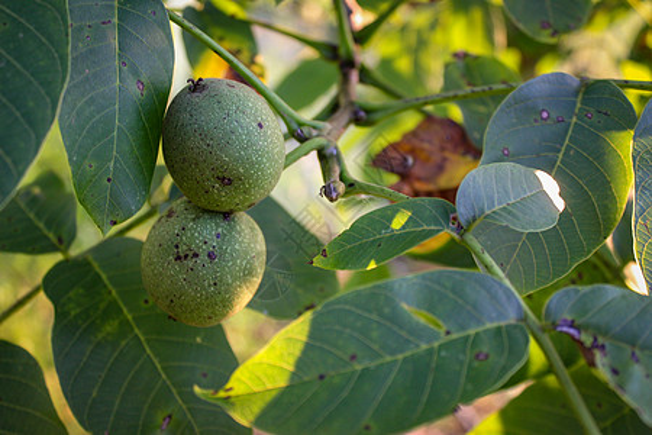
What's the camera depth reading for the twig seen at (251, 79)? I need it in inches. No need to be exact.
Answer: 12
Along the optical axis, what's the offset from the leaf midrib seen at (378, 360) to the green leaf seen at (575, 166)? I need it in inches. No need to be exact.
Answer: 3
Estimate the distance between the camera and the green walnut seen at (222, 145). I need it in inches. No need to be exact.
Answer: 12
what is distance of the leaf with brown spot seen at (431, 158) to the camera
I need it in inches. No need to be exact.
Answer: 17
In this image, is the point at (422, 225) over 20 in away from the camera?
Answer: No.
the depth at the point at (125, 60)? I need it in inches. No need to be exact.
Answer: 11
